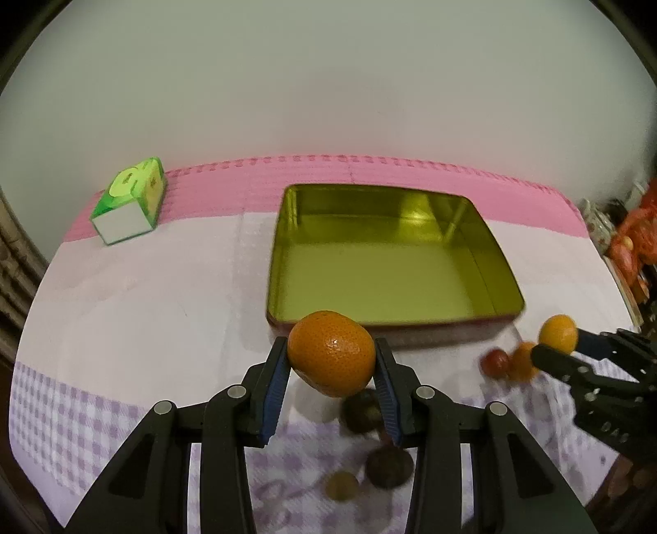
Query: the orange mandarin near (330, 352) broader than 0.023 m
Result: yes
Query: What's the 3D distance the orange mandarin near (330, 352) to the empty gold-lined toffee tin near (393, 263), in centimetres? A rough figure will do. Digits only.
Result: 19
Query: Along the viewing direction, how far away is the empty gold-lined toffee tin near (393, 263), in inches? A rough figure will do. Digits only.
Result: 11
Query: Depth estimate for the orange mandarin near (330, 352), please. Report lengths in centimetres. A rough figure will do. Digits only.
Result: 9
